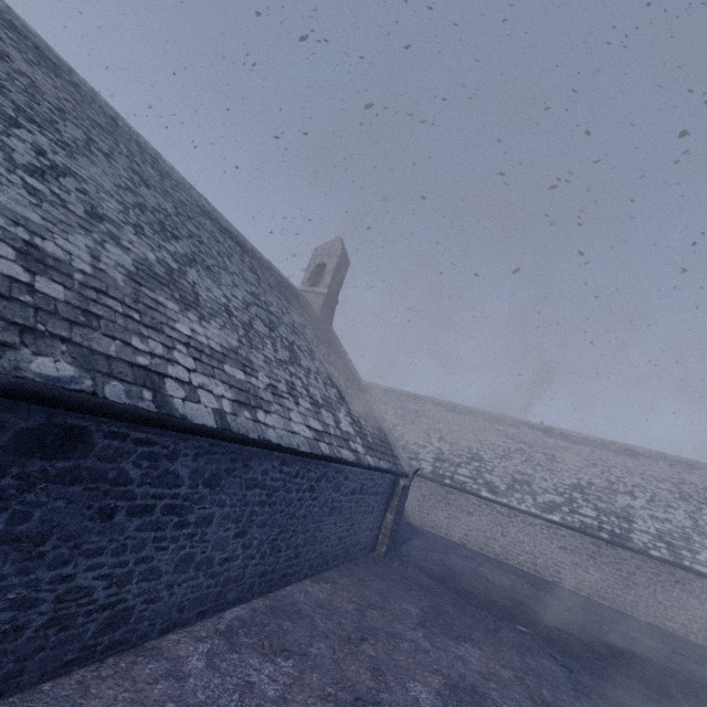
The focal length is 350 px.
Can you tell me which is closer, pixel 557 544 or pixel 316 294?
pixel 316 294

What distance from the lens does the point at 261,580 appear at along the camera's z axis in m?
6.75

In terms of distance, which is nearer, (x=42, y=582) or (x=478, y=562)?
(x=42, y=582)

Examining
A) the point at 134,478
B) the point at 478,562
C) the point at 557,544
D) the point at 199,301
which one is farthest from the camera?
the point at 557,544

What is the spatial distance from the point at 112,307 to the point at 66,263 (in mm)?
660

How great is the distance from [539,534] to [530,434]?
27.3 feet

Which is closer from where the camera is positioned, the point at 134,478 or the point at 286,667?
the point at 134,478

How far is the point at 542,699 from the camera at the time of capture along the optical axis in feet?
21.5

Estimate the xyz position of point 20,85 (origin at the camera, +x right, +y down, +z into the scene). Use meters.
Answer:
(-5.42, -4.36, 5.76)

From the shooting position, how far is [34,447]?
322 cm

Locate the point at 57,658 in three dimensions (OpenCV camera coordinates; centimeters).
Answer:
(-312, 323, 373)

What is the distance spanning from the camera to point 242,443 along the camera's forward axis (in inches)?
212

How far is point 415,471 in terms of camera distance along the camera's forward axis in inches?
548

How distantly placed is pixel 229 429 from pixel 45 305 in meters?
2.55

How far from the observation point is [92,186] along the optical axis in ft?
18.7

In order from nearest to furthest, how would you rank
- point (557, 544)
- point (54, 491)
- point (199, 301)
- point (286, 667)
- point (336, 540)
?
point (54, 491) → point (286, 667) → point (199, 301) → point (336, 540) → point (557, 544)

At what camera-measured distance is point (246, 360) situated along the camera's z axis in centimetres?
701

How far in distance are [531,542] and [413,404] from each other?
12.9 meters

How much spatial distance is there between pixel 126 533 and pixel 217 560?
1.91m

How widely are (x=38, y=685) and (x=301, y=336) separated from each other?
30.3 feet

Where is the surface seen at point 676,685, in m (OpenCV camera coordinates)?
(8.73, 8.97, 9.55)

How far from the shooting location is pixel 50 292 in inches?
147

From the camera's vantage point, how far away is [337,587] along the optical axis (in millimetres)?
8492
